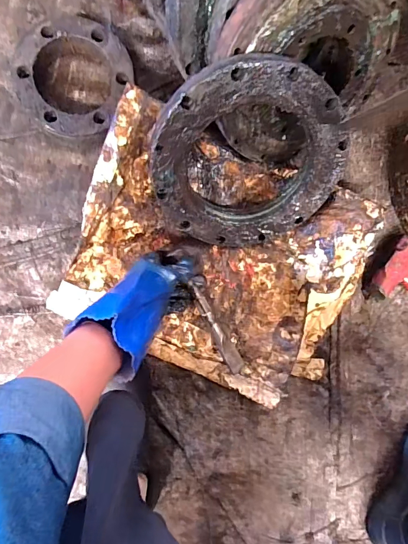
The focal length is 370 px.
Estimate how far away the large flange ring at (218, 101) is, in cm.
48.6
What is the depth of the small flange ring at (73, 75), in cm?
52.4
